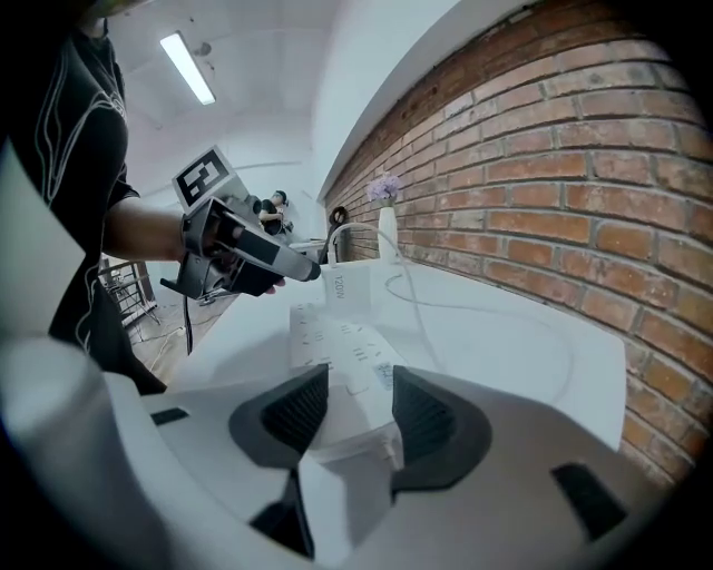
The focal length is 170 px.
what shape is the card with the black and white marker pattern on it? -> it's square.
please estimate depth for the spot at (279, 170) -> Around 2321 millimeters.
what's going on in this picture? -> a gripper is reaching toward a white power strip on a white table beside a brick wall, while a person on the left holds another gripper device over the table.
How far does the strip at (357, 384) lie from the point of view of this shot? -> Around 115 millimeters.
